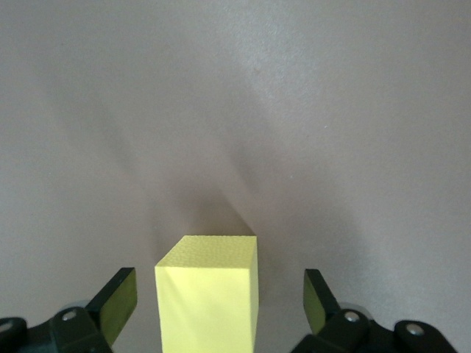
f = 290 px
Check the distance from my fingertips to the yellow block at <207, 277>. Answer in a sentence.
Answer: Distance from the claw tips to the yellow block at <207, 277> is estimated at 0.5 inches.
